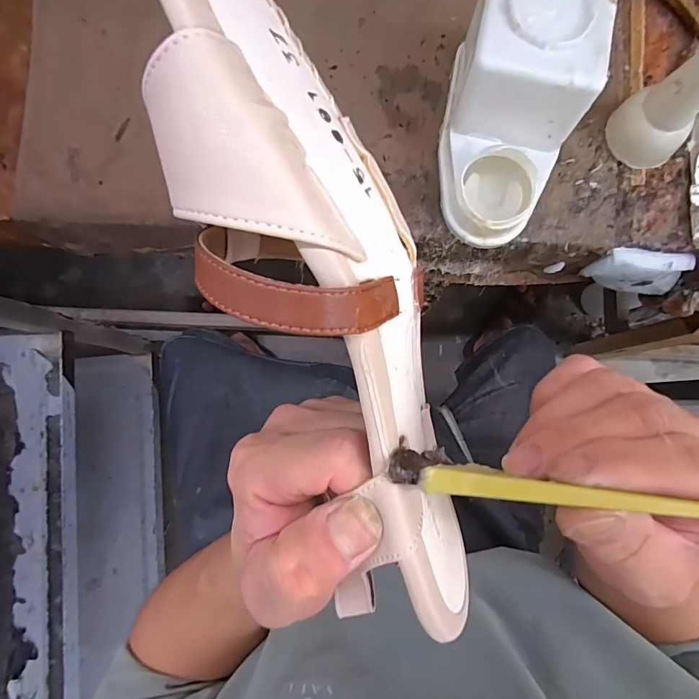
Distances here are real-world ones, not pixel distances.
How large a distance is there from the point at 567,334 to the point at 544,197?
0.734m

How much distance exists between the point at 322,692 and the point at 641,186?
1.638 feet

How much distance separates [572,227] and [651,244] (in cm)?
8.0

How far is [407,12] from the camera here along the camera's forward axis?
1.455 ft

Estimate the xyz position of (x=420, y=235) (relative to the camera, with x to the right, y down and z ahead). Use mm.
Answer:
(71, -111, 414)

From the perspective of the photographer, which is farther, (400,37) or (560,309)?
(560,309)

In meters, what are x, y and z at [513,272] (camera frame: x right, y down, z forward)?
(0.199, -0.092, 0.502)

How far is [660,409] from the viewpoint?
135mm

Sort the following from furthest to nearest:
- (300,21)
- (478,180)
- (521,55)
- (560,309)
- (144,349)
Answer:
(560,309) → (144,349) → (300,21) → (478,180) → (521,55)

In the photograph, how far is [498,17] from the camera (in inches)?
12.43

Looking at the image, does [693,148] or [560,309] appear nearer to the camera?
[693,148]

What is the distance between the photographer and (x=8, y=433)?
635 millimetres

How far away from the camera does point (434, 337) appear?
1094 millimetres

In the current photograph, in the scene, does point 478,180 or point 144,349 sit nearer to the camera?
point 478,180

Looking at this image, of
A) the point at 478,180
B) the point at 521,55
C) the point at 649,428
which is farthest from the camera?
the point at 478,180

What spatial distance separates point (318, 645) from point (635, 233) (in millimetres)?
447

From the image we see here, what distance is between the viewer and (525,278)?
511mm

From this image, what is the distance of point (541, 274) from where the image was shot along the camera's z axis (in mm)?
494

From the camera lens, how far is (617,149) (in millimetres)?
419

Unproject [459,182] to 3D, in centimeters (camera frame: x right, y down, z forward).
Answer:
(10.0, -14.9, 37.8)

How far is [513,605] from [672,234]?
37.5cm

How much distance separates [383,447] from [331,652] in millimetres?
191

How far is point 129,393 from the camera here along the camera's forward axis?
89.0 centimetres
